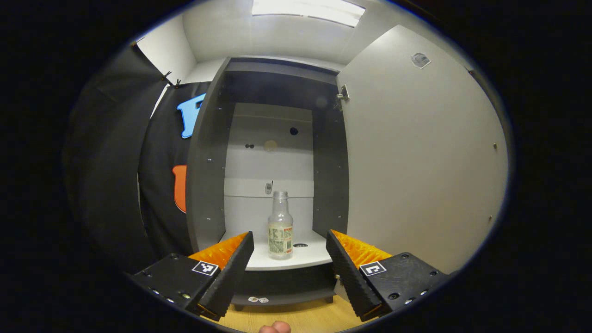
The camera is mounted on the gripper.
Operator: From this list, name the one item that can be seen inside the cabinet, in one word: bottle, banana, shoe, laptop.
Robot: Bottle
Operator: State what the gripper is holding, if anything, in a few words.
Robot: Nothing; the gripper is empty.
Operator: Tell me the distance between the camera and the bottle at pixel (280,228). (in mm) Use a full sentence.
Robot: From where the picture was taken, the bottle at pixel (280,228) is about 300 mm away.
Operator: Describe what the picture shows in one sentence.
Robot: A gripper with two black and orange fingers faces an open dark cabinet with a clear labelled bottle standing on a white shelf inside, and its pale door swung open to the right.
